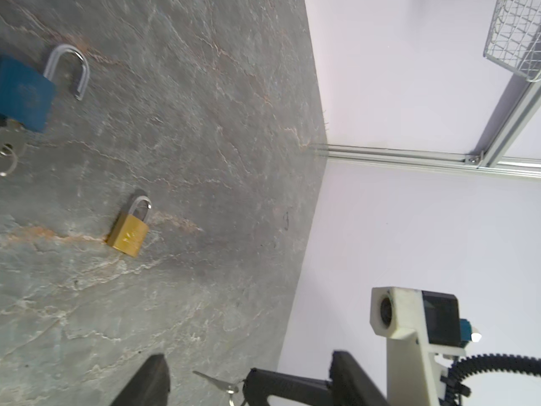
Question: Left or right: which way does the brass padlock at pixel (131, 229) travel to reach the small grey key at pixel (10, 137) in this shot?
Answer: left

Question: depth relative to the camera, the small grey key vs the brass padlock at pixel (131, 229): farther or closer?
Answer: closer

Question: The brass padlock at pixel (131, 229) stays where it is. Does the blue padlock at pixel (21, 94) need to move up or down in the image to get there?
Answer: down

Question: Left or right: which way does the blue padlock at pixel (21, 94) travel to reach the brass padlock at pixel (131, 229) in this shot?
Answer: right

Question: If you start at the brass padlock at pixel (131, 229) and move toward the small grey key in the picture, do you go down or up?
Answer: up

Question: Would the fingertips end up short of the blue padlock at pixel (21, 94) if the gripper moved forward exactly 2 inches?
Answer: yes

